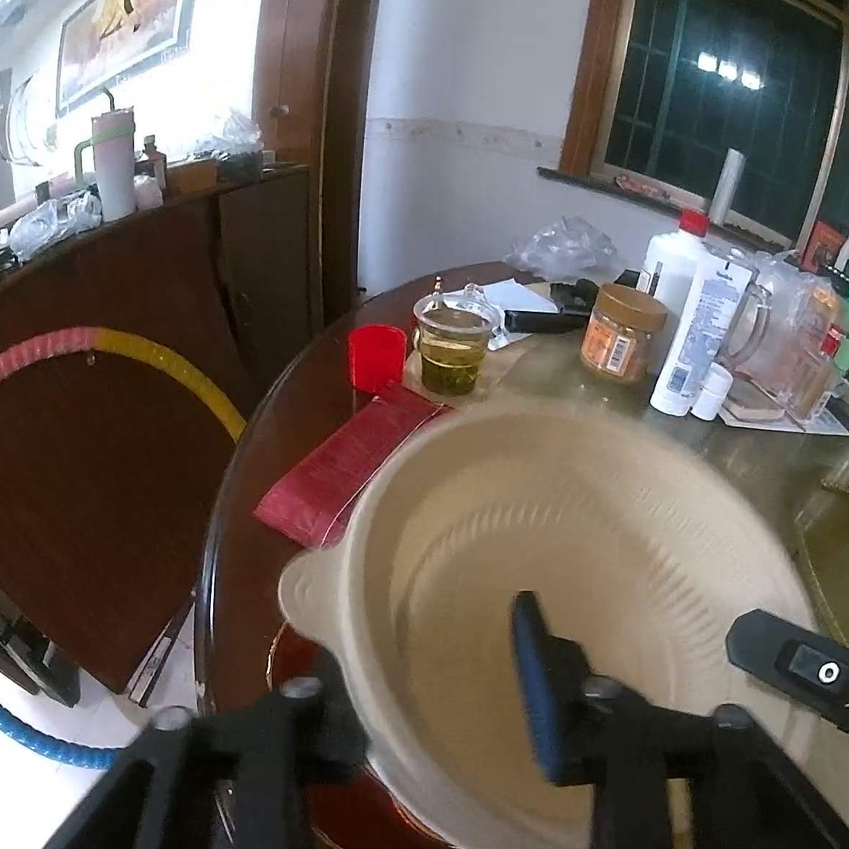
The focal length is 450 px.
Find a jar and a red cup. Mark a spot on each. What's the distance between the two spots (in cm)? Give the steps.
Jar: at (623, 334), depth ≈ 36.4 cm
Red cup: at (377, 357), depth ≈ 37.9 cm
Gap in the image plane ≈ 22.1 cm
Depth gap = 37.9 − 36.4 = 1.5 cm
Straight-line distance = √(gap in the image plane² + depth gap²) = √(22.1² + 1.5²) = 22.2 cm
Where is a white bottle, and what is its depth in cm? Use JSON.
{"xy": [696, 338], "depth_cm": 32.8}
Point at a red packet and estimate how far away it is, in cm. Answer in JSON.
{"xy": [355, 465], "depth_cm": 30.3}
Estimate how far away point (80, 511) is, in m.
0.655
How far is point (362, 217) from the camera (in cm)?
157.6
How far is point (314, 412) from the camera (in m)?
0.364
